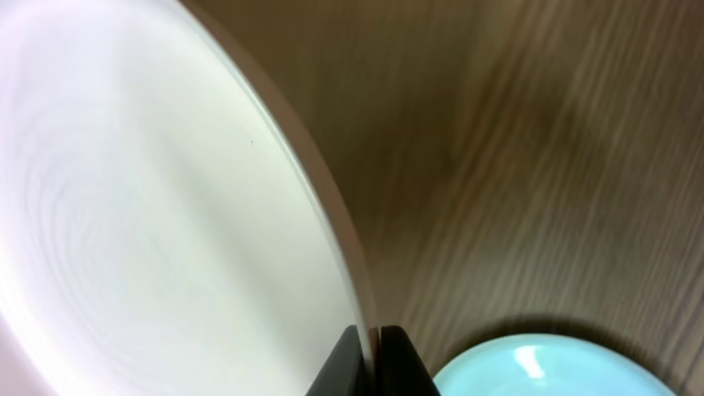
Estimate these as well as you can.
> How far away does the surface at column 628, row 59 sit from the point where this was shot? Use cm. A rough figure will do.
Somewhere near 25cm.
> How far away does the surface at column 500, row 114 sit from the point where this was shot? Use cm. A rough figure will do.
Somewhere near 28cm.
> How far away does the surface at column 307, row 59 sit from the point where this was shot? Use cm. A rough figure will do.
Somewhere near 34cm.
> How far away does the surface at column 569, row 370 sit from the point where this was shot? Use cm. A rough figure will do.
Somewhere near 28cm.
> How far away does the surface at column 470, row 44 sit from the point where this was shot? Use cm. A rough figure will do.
Somewhere near 29cm.
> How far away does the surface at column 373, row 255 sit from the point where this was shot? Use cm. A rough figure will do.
Somewhere near 33cm.
